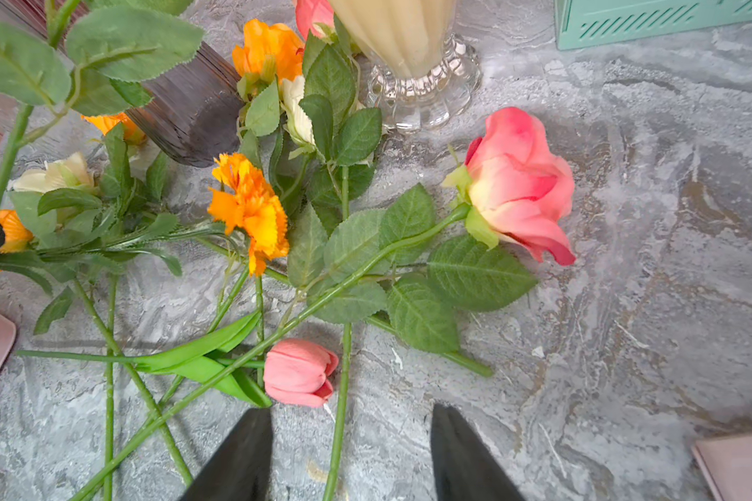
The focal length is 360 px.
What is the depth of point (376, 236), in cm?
23.7
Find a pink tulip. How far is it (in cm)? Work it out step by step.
Pixel: (301, 364)
Endpoints: (264, 366), (327, 377)
Size in the image = √((327 − 264)² + (377 − 366)²) = 64 px
Actual size ≈ 4.0 cm
Depth = focal length × actual size / size in the image = 360 × 4.0 / 64 = 22.5 cm
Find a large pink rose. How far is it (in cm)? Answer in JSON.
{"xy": [521, 187], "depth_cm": 18.6}
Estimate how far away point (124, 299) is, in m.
0.343
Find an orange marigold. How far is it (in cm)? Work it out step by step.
Pixel: (247, 209)
Endpoints: (217, 166), (279, 256)
Size in the image = √((279 − 217)² + (256 − 166)²) = 109 px
Actual size ≈ 7.2 cm
Depth = focal length × actual size / size in the image = 360 × 7.2 / 109 = 23.8 cm
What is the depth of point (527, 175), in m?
0.184
